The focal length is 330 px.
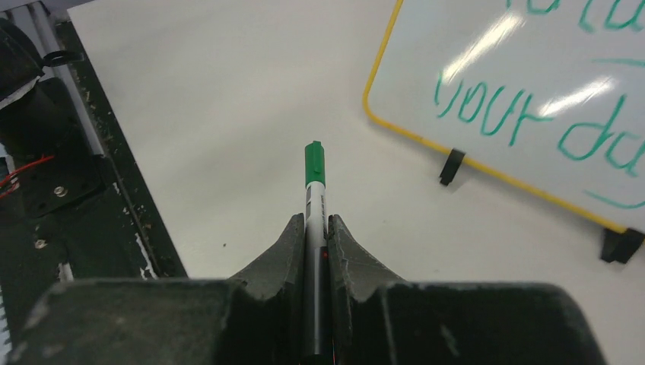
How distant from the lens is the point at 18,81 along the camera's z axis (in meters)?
0.280

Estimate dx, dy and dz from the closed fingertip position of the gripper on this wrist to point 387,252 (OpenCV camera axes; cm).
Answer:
(6.2, 4.7, 15.1)

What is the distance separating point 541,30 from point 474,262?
20.4 centimetres

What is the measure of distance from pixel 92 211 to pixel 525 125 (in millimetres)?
416

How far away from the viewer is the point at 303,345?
89mm

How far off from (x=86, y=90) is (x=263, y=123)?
240 mm

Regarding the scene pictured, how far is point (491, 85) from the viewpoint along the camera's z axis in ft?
0.964

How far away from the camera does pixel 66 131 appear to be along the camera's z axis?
35.6cm

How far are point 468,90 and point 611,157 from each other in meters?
0.126

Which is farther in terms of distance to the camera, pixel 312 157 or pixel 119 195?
pixel 119 195

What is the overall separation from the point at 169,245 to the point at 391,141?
0.252m

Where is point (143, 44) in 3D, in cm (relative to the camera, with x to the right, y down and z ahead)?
(-25.3, -19.8, 46.4)

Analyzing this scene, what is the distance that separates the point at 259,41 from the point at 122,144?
0.229 metres

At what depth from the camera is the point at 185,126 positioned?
38.3 centimetres

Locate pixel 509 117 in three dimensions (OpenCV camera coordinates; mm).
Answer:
(169, -60, 294)

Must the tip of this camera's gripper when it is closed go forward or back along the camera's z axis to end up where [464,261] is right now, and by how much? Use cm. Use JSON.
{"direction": "forward", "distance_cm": 14.6}

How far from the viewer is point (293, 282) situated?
7.9cm

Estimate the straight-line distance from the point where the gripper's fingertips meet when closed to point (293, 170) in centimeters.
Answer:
20.3

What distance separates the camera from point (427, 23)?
0.305 m

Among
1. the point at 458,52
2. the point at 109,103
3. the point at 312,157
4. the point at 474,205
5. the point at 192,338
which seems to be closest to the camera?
the point at 192,338

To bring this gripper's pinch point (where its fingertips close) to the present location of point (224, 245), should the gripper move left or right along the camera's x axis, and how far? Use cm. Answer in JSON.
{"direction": "left", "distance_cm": 8.9}

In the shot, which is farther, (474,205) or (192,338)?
(474,205)

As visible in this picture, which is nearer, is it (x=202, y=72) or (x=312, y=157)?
(x=312, y=157)

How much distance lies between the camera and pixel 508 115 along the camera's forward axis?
0.964 ft

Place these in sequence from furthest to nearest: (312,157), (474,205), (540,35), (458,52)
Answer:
(474,205), (458,52), (540,35), (312,157)

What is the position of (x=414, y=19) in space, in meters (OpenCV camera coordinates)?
(0.089, -0.155, 0.309)

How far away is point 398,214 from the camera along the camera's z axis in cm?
32.0
